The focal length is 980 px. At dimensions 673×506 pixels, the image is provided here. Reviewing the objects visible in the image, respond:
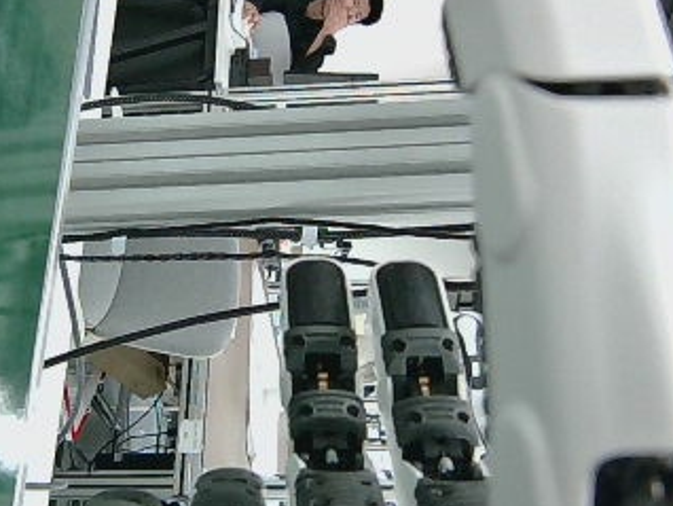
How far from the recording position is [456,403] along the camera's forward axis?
0.220m

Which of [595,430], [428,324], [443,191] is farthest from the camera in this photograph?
[443,191]

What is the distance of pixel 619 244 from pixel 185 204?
439mm

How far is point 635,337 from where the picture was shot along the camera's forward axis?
7.9 centimetres

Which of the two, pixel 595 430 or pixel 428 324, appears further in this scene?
pixel 428 324

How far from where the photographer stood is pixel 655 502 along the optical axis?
0.075 m

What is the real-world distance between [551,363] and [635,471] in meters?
0.011

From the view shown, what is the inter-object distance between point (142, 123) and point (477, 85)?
1.452ft

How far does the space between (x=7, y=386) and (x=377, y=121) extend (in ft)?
0.946

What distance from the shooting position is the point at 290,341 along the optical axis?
0.235m

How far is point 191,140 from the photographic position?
1.705 ft

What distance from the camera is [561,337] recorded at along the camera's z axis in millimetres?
82

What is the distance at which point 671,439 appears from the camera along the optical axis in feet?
0.247

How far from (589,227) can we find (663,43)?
2.2cm

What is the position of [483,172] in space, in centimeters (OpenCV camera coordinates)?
(1.4, -0.8, 9.8)

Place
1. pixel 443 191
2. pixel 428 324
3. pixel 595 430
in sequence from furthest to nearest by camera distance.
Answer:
pixel 443 191, pixel 428 324, pixel 595 430

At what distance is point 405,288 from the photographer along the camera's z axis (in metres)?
0.240

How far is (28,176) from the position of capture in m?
0.303

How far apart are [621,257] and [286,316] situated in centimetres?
16.2

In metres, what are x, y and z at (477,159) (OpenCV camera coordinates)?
(0.014, -0.009, 0.100)

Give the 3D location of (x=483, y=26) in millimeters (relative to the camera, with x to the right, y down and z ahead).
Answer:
(14, -22, 99)
